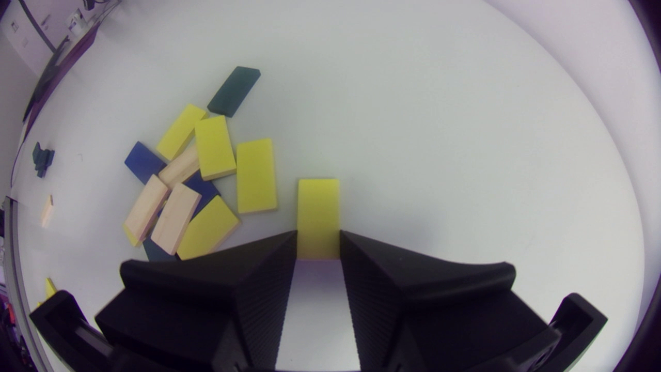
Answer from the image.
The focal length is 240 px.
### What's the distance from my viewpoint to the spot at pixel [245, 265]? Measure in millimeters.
65 millimeters

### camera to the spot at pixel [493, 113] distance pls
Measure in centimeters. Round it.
14 centimeters

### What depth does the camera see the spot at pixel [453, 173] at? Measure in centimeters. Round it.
13 centimeters

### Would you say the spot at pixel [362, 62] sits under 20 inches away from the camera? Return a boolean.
true

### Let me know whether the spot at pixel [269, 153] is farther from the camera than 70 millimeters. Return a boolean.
true

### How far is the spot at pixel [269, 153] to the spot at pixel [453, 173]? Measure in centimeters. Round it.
11 centimeters

